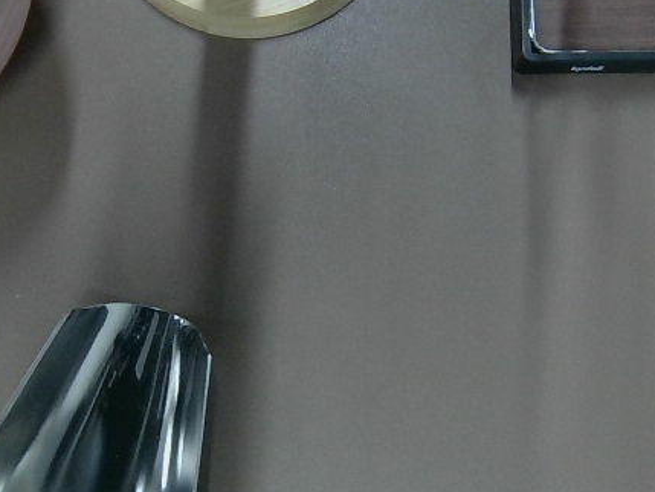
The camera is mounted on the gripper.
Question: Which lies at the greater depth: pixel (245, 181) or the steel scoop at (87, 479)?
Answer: pixel (245, 181)

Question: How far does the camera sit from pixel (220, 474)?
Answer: 32.8 centimeters

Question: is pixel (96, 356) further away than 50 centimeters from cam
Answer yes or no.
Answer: no

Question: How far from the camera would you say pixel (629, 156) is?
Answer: 35.0 centimeters

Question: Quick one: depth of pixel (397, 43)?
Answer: 35.7 centimeters

